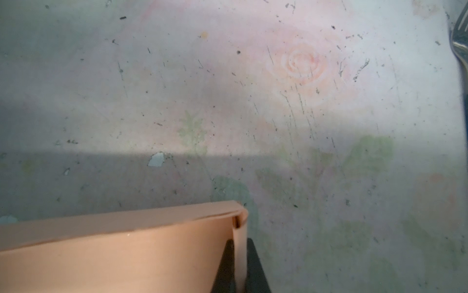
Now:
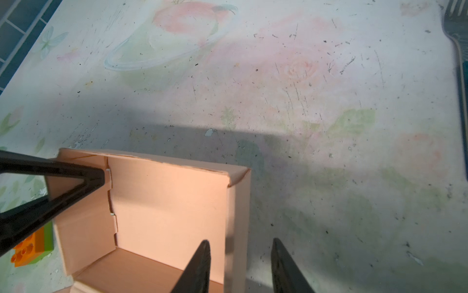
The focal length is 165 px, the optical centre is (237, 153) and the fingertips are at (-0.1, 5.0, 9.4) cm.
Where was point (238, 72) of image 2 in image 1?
[207, 50]
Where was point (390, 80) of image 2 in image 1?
[406, 100]
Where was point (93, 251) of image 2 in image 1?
out of view
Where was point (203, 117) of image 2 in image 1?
[144, 128]
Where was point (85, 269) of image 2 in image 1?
out of view
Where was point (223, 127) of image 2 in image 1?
[184, 151]
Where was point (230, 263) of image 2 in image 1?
out of view
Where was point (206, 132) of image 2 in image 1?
[151, 159]
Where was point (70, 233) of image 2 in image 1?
out of view
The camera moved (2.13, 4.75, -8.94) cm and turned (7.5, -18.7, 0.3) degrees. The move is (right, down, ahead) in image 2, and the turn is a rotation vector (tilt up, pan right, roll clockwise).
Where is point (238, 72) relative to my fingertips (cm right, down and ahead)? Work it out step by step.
Same point in image 1: (207, 50)
Lens distortion: small
Without the rotation = (207, 50) rotated by (-7.5, 18.7, -0.3) degrees = (261, 78)
Disparity in x = 261 - 238 = 23 px
Pixels from centre = 261 - 237 = 24 px
Depth = (focal length · move right - pixels from centre · move ahead) / disparity = (165 · 2.13 - 24 · (-8.94)) / 23 = (351.45 - (-214.56)) / 23 = 566.01 / 23 = 24.6 cm
Right of the camera ≈ 0.1 cm
Down from the camera ≈ -11.2 cm
Offset = (right, down, depth) - fingertips = (0.1, -11.2, 24.6) - (-0.1, 5.0, 9.4) = (0.2, -16.2, 15.2) cm
Between the fingers? no
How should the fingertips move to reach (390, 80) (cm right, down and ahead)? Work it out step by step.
Same point in image 1: (406, 100)
Lens distortion: small
Without the rotation = (406, 100) rotated by (-7.5, 18.7, -0.3) degrees = (564, 98)
Disparity in x = 564 - 390 = 174 px
Pixels from centre = 564 - 237 = 327 px
Depth = (focal length · move right - pixels from centre · move ahead) / disparity = (165 · 2.13 - 327 · (-8.94)) / 174 = (351.45 - (-2923.38)) / 174 = 3274.83 / 174 = 18.8 cm
Right of the camera ≈ 17.3 cm
Down from the camera ≈ -7.8 cm
Offset = (right, down, depth) - fingertips = (17.3, -7.8, 18.8) - (-0.1, 5.0, 9.4) = (17.4, -12.8, 9.4) cm
Between the fingers? no
